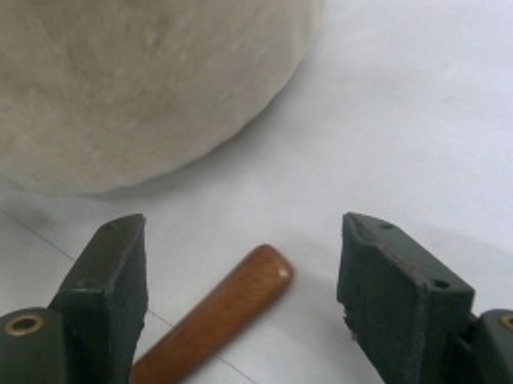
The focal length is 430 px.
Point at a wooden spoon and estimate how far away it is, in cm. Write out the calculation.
Position in the image: (187, 337)
Endpoints: (164, 335), (196, 368)
Span in the image = sqrt((196 - 164)**2 + (368 - 335)**2) = 46 px
Real span ~ 1.4 cm
Depth = focal length * real span / span in the image = 430 * 1.4 / 46 = 13.1 cm
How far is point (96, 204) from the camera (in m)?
0.17
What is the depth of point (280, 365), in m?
0.12
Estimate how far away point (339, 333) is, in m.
0.12
